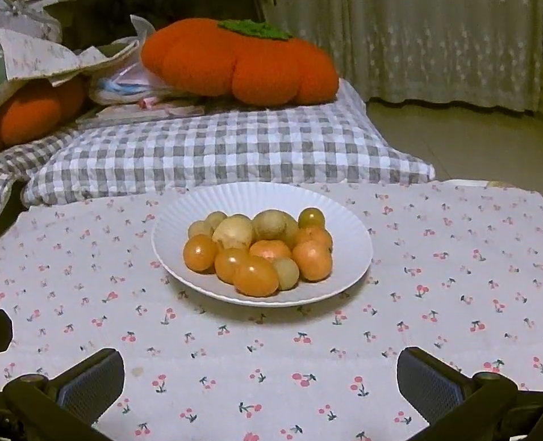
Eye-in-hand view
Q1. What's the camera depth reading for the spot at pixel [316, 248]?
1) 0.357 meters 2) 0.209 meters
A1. 1) 0.357 meters

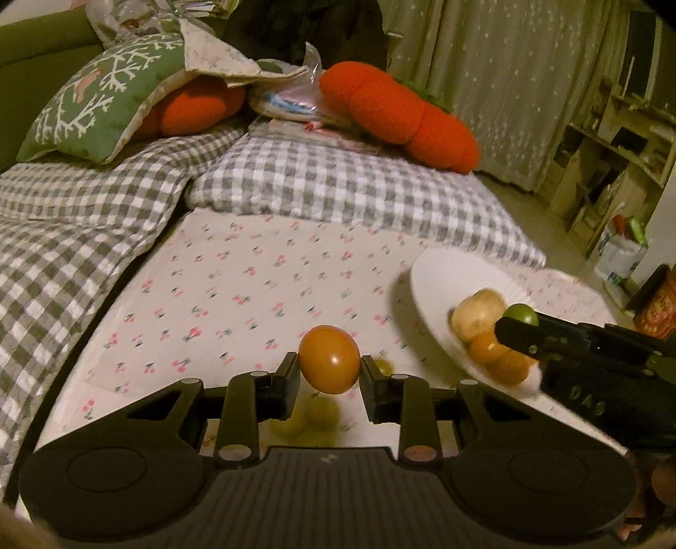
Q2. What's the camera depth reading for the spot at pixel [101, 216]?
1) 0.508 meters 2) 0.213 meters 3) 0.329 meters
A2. 3) 0.329 meters

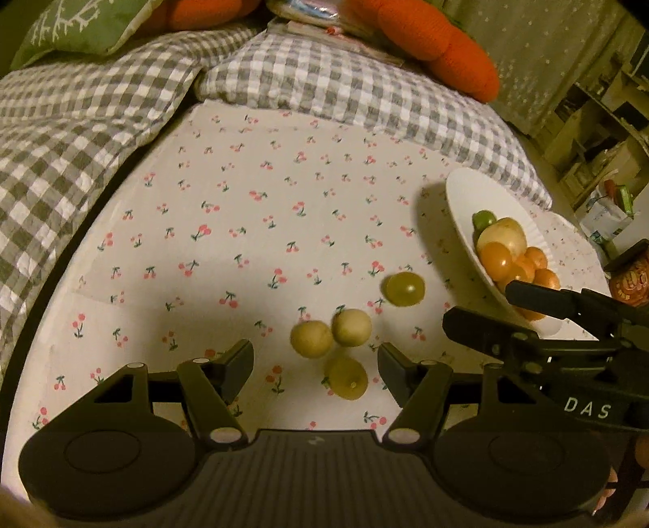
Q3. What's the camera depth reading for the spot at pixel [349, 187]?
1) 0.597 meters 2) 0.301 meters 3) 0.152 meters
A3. 2) 0.301 meters

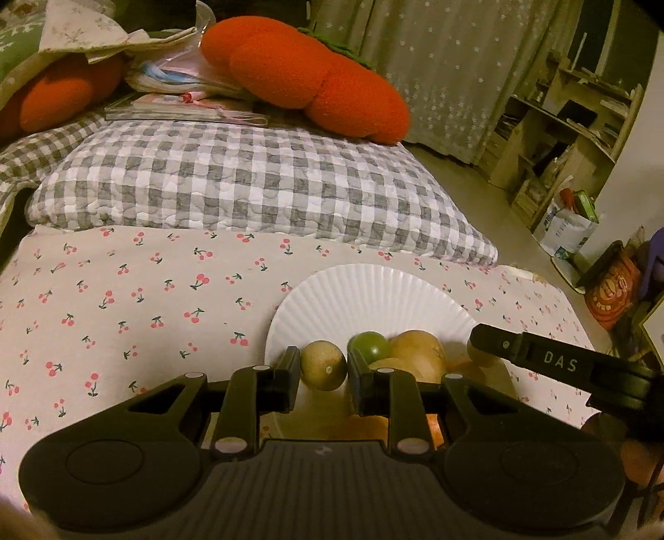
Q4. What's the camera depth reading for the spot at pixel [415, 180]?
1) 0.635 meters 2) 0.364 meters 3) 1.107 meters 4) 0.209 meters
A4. 2) 0.364 meters

